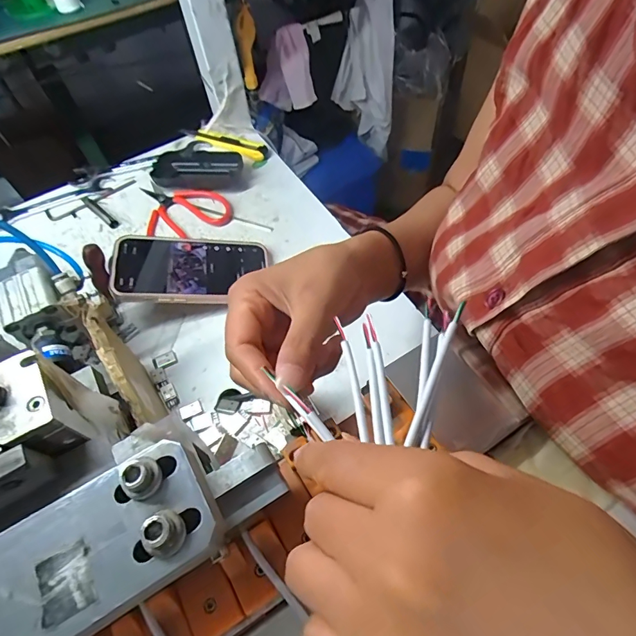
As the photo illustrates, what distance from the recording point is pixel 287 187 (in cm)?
52.3

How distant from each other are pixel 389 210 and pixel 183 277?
0.972m

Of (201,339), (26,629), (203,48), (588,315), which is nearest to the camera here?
(26,629)

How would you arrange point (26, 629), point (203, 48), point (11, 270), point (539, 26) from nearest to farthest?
1. point (26, 629)
2. point (539, 26)
3. point (11, 270)
4. point (203, 48)

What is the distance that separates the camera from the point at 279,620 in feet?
0.629

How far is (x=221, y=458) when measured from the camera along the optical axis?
1.142ft

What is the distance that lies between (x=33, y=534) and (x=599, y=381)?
8.91 inches

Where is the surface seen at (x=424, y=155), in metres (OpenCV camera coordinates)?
(0.289, -0.440, 1.131)

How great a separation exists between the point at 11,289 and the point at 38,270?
2.3 centimetres

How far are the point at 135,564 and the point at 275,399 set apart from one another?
9.0cm

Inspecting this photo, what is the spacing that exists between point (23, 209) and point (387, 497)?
58.9 cm

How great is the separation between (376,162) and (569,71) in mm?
984

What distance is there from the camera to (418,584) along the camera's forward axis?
0.105 meters

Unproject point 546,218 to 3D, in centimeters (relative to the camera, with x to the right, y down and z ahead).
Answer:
(11.0, -4.8, 20.2)

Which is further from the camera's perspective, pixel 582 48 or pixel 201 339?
pixel 201 339

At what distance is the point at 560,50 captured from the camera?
0.641 ft

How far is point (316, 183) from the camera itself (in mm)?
1069

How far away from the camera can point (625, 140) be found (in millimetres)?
176

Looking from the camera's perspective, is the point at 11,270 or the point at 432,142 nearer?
the point at 11,270

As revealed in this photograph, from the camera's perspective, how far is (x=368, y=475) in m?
0.130

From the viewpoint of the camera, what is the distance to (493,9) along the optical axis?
94.5 centimetres

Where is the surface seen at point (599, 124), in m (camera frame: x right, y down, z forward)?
(0.124, -0.085, 0.185)
